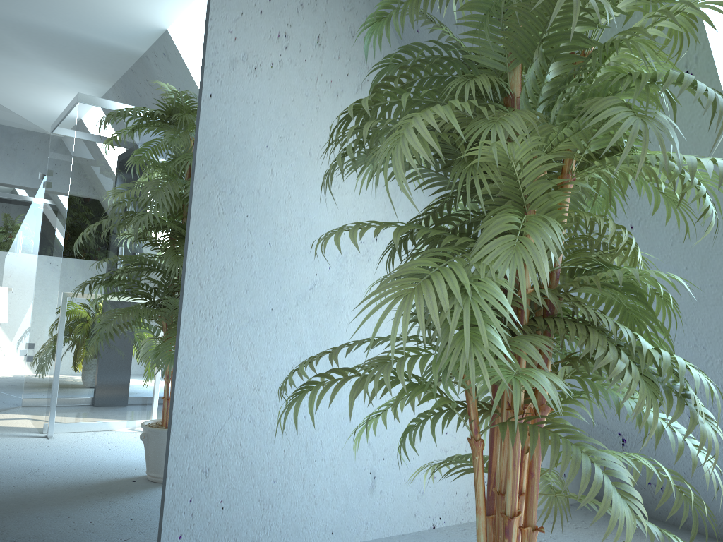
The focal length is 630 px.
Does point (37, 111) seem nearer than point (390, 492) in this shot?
Yes

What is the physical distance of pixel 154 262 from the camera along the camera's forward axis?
1.96m

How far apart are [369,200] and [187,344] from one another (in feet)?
2.89

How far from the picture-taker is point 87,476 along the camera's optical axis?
184 cm

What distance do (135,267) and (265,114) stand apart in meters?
0.69

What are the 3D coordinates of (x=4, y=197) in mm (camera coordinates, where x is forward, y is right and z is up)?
(1730, -986, 202)

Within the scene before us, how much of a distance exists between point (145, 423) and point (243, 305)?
0.48 m

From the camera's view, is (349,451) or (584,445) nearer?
(584,445)

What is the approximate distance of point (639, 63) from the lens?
1554 mm

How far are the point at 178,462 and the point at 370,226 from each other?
3.99 ft

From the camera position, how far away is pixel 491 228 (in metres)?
1.09

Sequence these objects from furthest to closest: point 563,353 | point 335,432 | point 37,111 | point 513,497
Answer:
point 335,432, point 37,111, point 563,353, point 513,497

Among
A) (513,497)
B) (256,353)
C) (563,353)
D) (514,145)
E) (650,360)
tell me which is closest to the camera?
(514,145)

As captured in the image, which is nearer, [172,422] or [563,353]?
[563,353]

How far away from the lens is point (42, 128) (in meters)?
1.79

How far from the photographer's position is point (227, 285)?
208 cm

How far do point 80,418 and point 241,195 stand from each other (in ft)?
2.80

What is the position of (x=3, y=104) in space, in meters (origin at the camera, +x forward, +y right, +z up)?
(1.73, -0.99, 0.46)

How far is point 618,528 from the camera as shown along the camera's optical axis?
3.42 feet

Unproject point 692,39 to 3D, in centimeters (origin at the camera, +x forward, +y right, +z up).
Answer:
(173, 91, 64)

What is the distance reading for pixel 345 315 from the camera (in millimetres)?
2350

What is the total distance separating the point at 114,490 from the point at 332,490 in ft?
2.55

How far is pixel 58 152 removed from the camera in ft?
5.93
